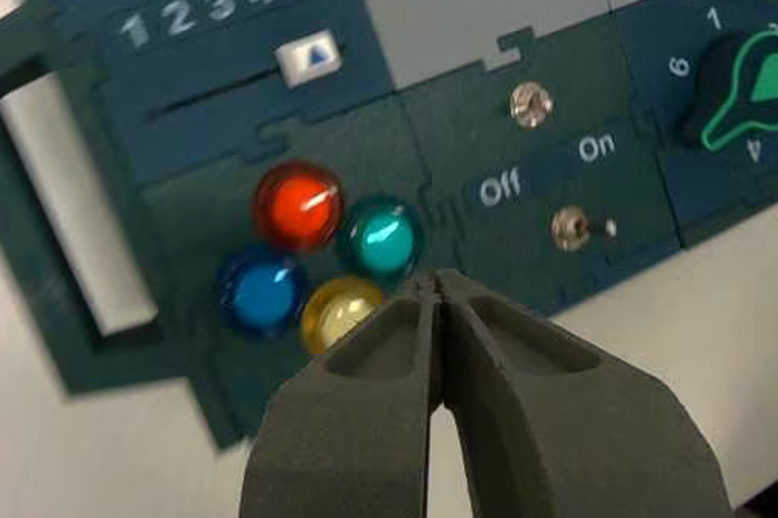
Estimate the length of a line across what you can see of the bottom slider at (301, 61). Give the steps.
Real size ≈ 2.1 cm
Endpoints: (281, 69), (336, 48)
Size in the image = √((336 − 281)² + (69 − 48)²) = 59 px
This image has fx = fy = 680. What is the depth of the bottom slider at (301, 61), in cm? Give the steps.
Distance = focal length × real size ÷ size in the image = 680 × 2.1 ÷ 59 = 24.2 cm
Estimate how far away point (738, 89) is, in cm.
27.5
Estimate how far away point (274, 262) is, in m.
0.237
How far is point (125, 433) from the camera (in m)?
0.314
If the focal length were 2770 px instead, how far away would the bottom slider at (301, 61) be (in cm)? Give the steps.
Distance = focal length × real size ÷ size in the image = 2770 × 2.1 ÷ 59 = 98.6 cm
